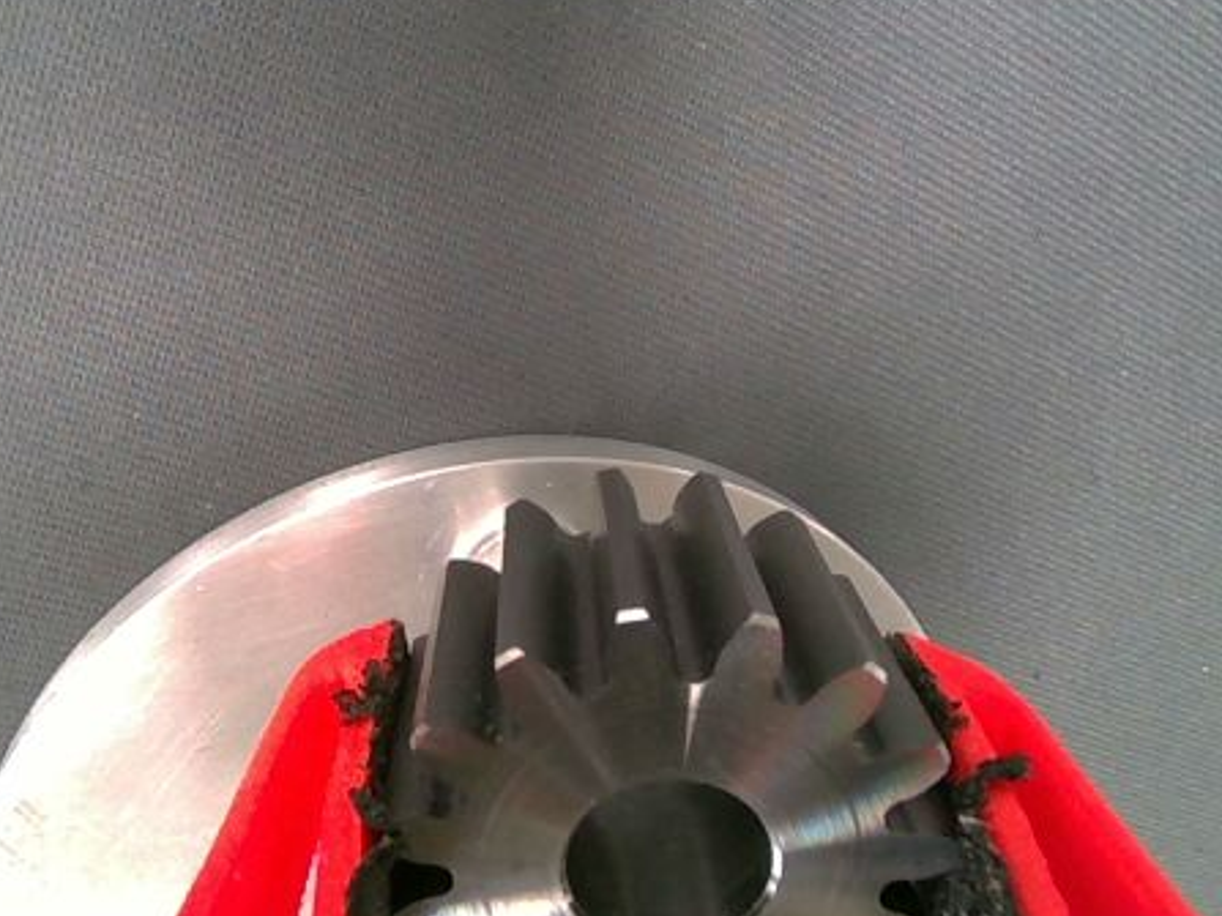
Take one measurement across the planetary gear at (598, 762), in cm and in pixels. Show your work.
Real size ≈ 3.9 cm
Endpoints: (397, 762), (947, 762)
Size in the image = 947 − 397 = 550 px
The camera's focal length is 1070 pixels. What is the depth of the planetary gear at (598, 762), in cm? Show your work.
Depth = focal length × real size / size in the image = 1070 × 3.9 / 550 = 7.6 cm
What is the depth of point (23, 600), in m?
0.12
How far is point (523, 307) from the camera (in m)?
0.12
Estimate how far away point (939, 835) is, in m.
0.07
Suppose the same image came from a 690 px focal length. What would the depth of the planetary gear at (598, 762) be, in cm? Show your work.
Depth = focal length × real size / size in the image = 690 × 3.9 / 550 = 4.9 cm
